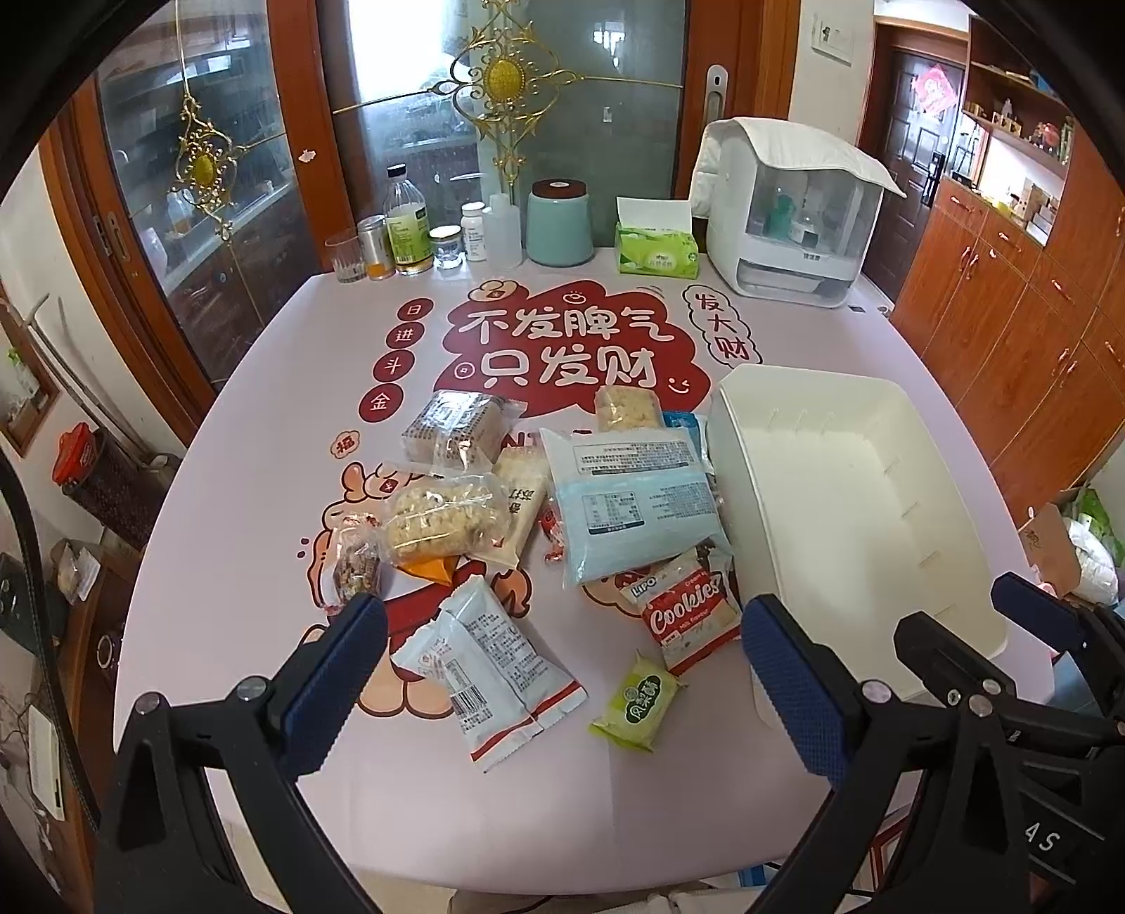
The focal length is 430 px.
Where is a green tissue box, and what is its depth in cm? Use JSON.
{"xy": [650, 252], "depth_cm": 60.7}
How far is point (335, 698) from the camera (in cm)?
7.7
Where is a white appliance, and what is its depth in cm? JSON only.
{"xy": [791, 198], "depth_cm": 47.2}
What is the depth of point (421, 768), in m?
0.253
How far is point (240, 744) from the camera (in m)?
0.048
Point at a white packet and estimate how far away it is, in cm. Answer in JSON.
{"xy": [548, 693], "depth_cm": 27.8}
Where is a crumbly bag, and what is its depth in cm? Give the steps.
Position in the image: (439, 519)
Edges: (383, 528), (507, 504)
Apparent size = √((507 − 383)² + (528 − 504)²) = 126 px
Real size ≈ 10.1 cm
Distance from the camera = focal length × real size ÷ apparent size = 430 × 10.1 ÷ 126 = 34.5 cm
